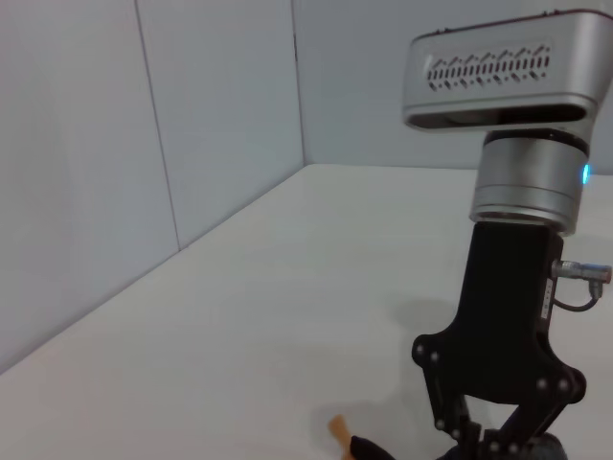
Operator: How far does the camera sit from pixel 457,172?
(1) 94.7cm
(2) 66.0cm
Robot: 1
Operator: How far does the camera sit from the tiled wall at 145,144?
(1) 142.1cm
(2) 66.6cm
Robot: 2
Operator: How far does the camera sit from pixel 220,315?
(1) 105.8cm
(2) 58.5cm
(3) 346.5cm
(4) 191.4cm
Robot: 2
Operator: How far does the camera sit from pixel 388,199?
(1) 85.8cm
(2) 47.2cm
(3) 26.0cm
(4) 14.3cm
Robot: 1
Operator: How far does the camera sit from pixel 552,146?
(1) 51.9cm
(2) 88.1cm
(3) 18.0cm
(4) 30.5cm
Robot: 4
